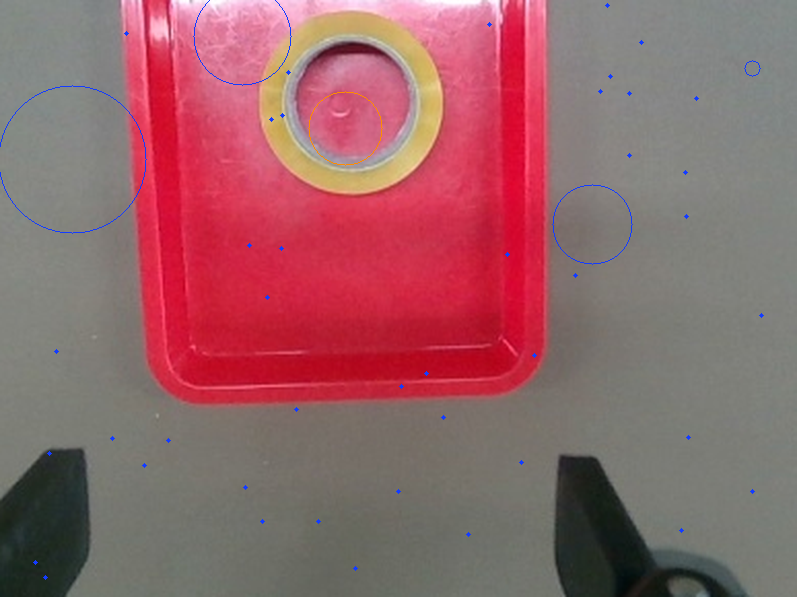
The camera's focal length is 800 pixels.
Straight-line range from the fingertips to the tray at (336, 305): 0.39 m.
